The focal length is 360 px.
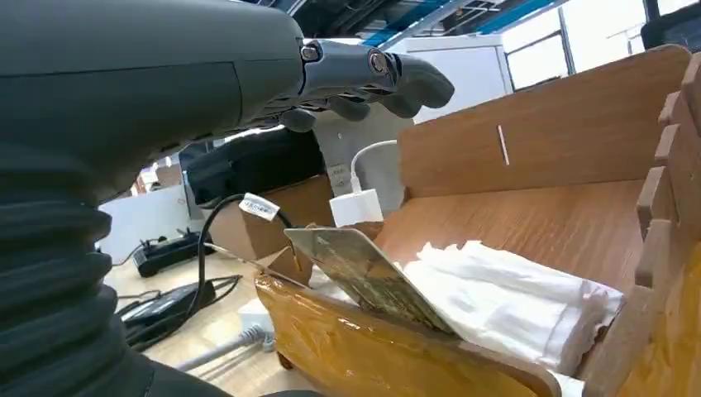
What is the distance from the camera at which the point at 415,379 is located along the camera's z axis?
0.123 m

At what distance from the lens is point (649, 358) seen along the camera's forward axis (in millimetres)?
90

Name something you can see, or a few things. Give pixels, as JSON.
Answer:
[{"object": "box wall", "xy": [538, 141]}, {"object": "card", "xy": [368, 277]}]

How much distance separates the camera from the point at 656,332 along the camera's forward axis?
91 mm

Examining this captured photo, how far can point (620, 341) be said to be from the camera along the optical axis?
0.254 ft

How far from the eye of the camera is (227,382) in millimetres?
255

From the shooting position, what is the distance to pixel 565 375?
0.118 m
